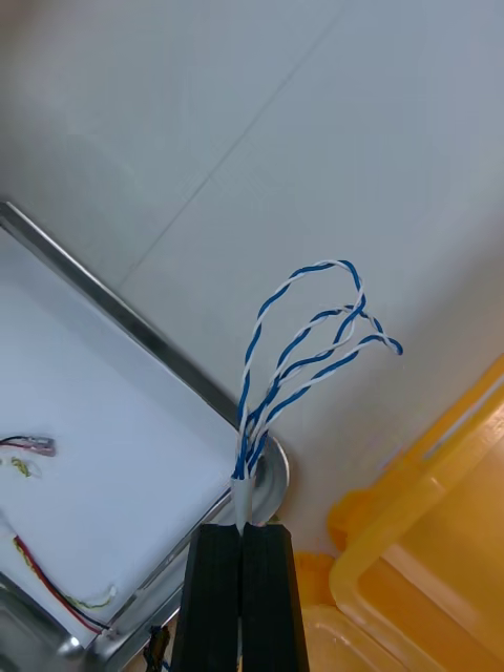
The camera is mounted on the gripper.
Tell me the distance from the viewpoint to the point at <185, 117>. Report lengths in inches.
approx. 10.9 in
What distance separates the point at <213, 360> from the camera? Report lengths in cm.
approx. 29.1 cm
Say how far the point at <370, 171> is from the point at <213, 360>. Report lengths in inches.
approx. 6.5 in
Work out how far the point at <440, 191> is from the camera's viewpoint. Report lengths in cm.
approx. 27.1 cm
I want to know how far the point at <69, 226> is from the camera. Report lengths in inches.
approx. 11.3 in
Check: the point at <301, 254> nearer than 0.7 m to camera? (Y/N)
Y
